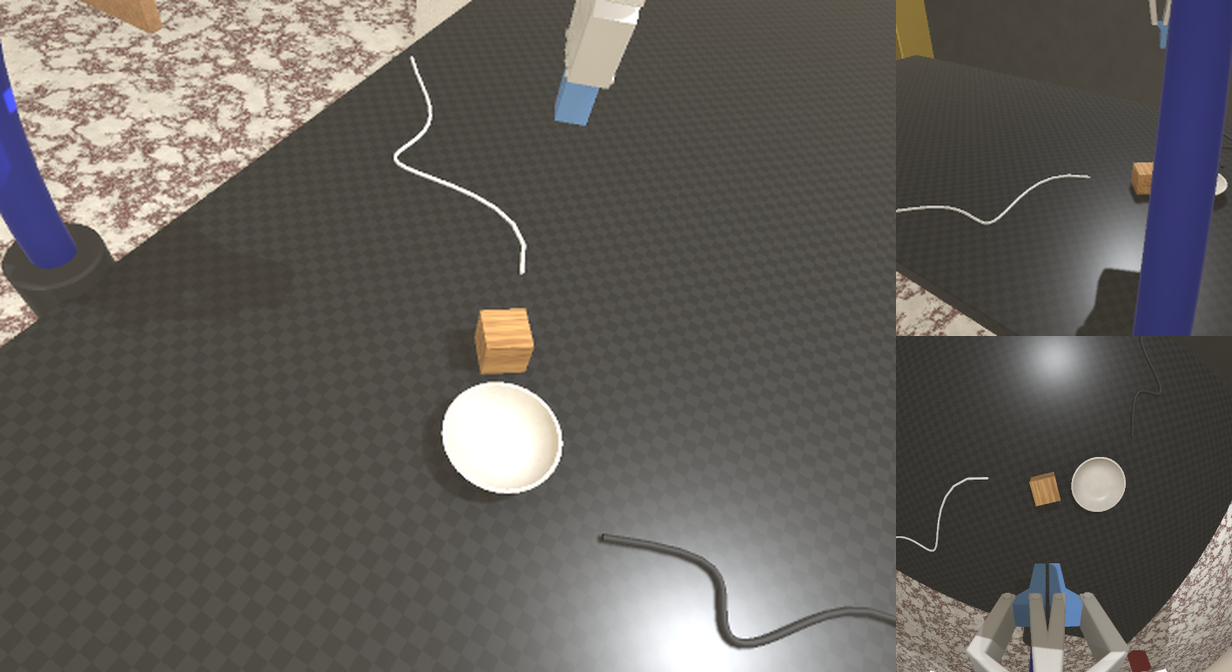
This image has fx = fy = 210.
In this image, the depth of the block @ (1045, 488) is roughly 34.9 centimeters.
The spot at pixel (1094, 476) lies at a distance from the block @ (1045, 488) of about 10.2 centimeters.
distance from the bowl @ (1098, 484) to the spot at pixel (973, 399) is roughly 28.4 centimeters
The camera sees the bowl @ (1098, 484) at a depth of 39.5 centimeters.
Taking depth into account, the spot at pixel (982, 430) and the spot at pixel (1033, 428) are 9.5 centimeters apart.
